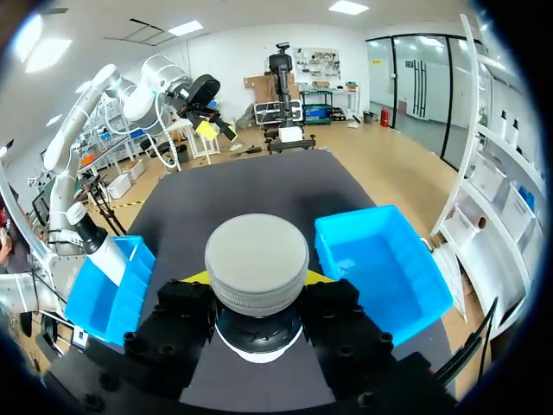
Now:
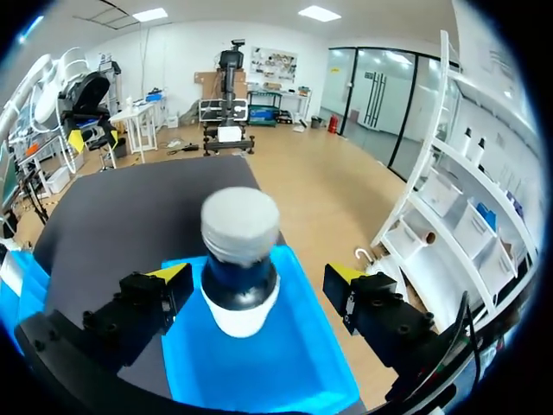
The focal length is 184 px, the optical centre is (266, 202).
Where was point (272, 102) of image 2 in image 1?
[324, 100]
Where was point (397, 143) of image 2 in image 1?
[446, 132]
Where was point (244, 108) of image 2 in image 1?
[299, 108]
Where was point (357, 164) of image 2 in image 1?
[412, 156]
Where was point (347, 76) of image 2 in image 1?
[389, 67]
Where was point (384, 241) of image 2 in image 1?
[443, 230]
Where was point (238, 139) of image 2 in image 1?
[300, 139]
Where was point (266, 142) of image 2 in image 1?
[325, 140]
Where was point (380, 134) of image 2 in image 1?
[430, 123]
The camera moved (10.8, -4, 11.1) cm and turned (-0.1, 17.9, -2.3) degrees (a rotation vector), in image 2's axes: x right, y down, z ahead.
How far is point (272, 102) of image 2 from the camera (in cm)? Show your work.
Same point in image 1: (324, 100)
Lens distortion: too large to triangulate
Depth by eye: about 363.0 cm
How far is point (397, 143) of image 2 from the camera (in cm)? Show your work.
Same point in image 1: (446, 132)
Lens distortion: too large to triangulate
Depth by eye: about 243.4 cm
